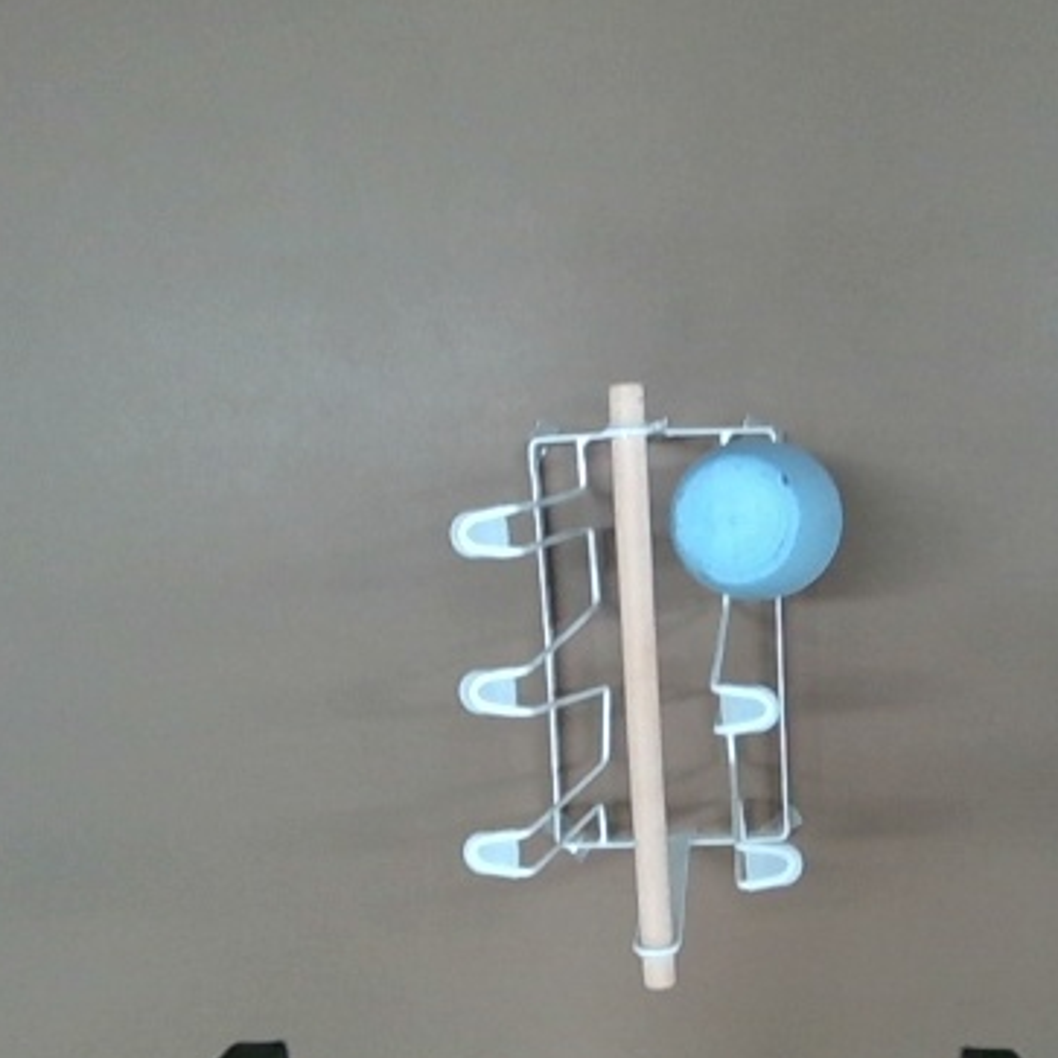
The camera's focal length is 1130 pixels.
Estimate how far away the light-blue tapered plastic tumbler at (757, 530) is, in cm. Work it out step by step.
True span ≈ 6.5 cm
Opposite edges: (757, 441), (757, 598)
Apparent span = 598 - 441 = 157 px
Depth = focal length × true span / apparent span = 1130 × 6.5 / 157 = 46.8 cm
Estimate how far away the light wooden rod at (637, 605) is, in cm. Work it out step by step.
True span ≈ 25.1 cm
Opposite edges: (626, 382), (657, 988)
Apparent span = √((657 - 626)² + (988 - 382)²) = 607 px
Depth = focal length × true span / apparent span = 1130 × 25.1 / 607 = 46.7 cm
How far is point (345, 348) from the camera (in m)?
0.61
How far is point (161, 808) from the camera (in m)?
0.66
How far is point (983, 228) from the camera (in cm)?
58.5
